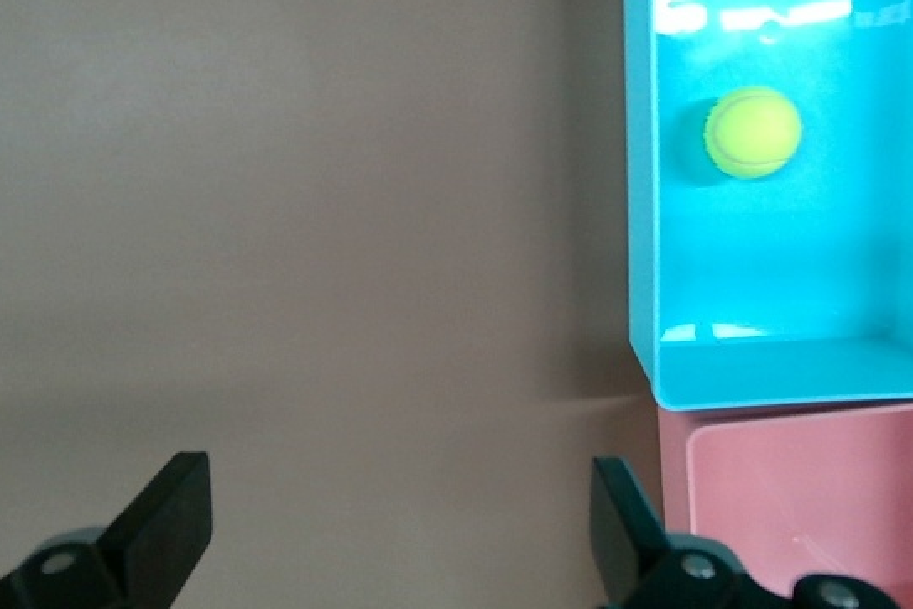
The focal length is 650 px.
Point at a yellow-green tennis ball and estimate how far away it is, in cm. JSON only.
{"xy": [752, 133], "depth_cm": 44.7}
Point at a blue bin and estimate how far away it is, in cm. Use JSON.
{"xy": [823, 279], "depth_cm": 52.0}
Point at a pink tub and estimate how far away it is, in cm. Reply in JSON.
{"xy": [865, 492], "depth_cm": 54.7}
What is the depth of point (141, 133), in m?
0.51
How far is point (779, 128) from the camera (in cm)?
44.4
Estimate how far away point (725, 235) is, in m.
0.52
